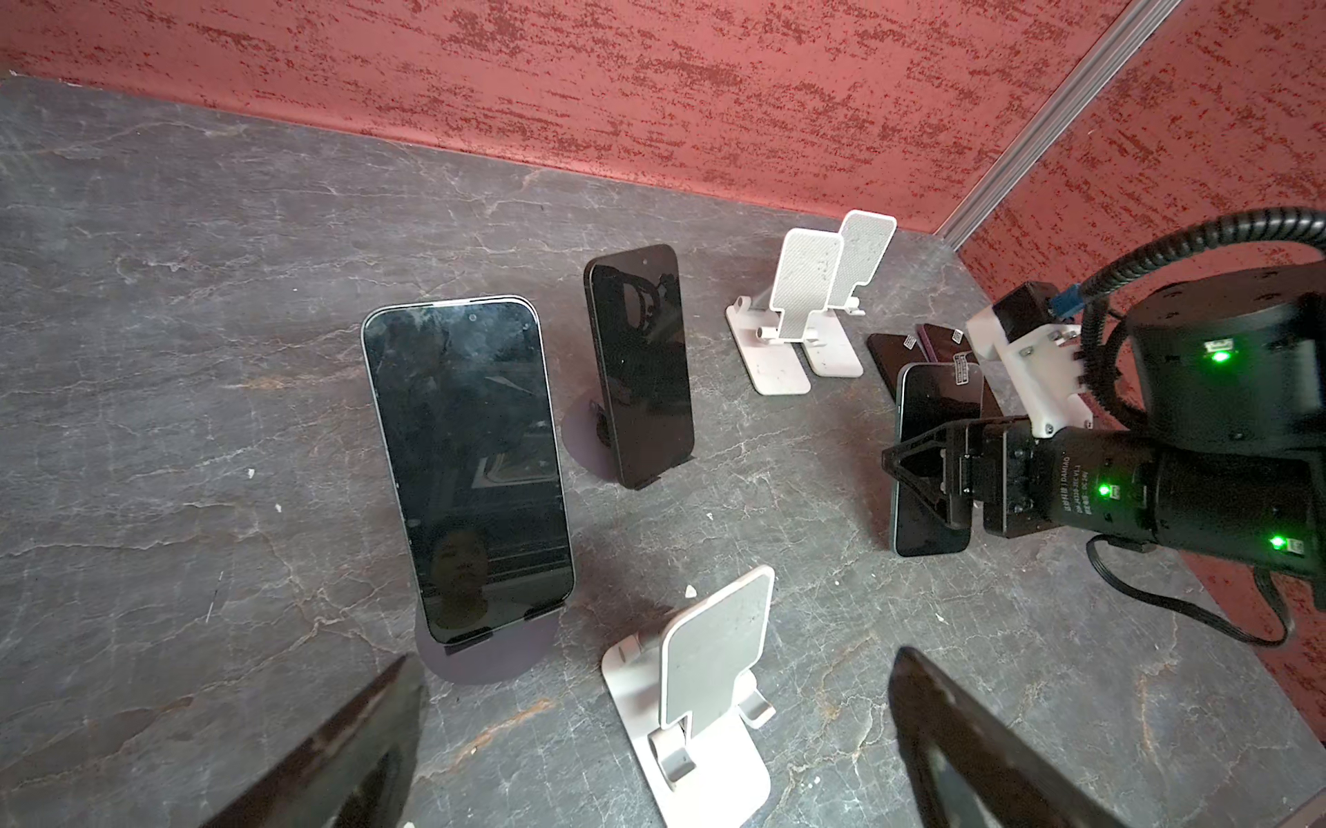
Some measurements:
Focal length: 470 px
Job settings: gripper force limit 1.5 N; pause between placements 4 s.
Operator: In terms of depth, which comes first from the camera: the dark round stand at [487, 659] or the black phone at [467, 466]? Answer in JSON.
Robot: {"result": "black phone"}
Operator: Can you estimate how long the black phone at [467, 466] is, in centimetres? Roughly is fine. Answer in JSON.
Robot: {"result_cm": 15}
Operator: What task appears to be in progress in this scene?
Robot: A robot appears to be picking up phones and placing them on stands.
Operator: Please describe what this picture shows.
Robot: A grey marble-patterned surface with reddish walls behind it holds several dark-screened phones, some upright on stands and some lying flat, along with empty white stands and a black robotic arm at the right.
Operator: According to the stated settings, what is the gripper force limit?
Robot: 1.5 N
